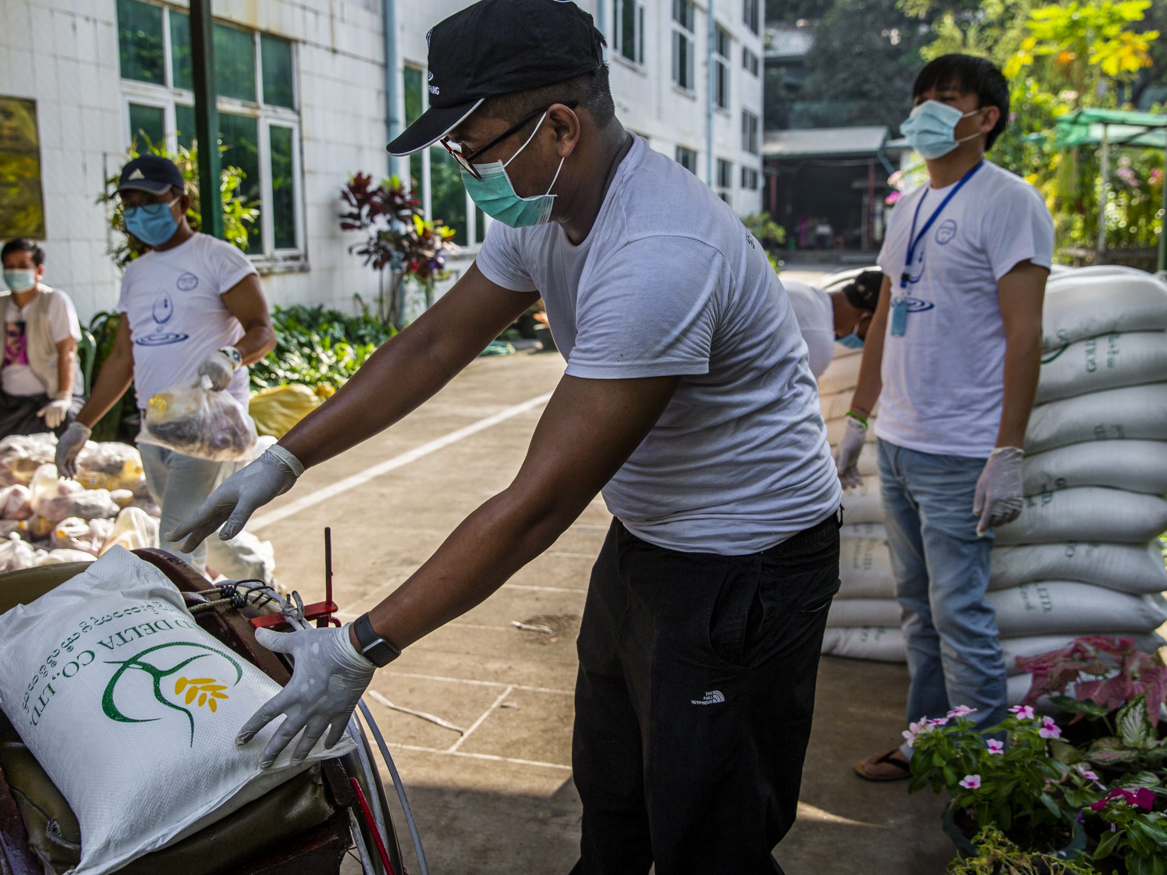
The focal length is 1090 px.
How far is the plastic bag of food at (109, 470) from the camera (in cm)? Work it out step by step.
Opposite edges: (74, 477), (145, 477)
Real span ≈ 35.3 cm
Span in pixels = 145 - 74 = 71 px
Distance from the camera = focal length * real span / span in pixels = 1090 * 35.3 / 71 = 541.9 cm
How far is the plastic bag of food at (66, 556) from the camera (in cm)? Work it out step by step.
Opposite edges: (35, 561), (96, 557)
Real span ≈ 24.7 cm
Span in pixels = sqrt((96 - 35)^2 + (561 - 557)^2) = 61 px
Distance from the camera = focal length * real span / span in pixels = 1090 * 24.7 / 61 = 441.4 cm
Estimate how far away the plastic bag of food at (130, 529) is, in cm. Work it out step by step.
Opposite edges: (104, 543), (158, 543)
Real span ≈ 21.6 cm
Span in pixels = 158 - 104 = 54 px
Distance from the camera = focal length * real span / span in pixels = 1090 * 21.6 / 54 = 436.0 cm
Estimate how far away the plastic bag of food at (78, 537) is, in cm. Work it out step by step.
Opposite edges: (51, 532), (111, 532)
Real span ≈ 25.7 cm
Span in pixels = 111 - 51 = 60 px
Distance from the camera = focal length * real span / span in pixels = 1090 * 25.7 / 60 = 466.9 cm
